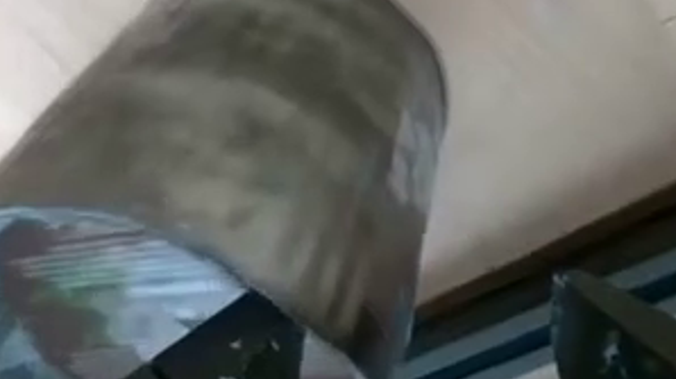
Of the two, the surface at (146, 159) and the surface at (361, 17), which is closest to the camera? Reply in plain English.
It looks like the surface at (146, 159) is nearer.

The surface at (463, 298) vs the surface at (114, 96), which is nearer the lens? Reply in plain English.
The nearer one is the surface at (114, 96).

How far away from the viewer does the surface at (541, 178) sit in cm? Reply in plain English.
17.3 cm from the camera.

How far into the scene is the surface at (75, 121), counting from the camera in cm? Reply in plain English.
Looks like 10.5 cm.

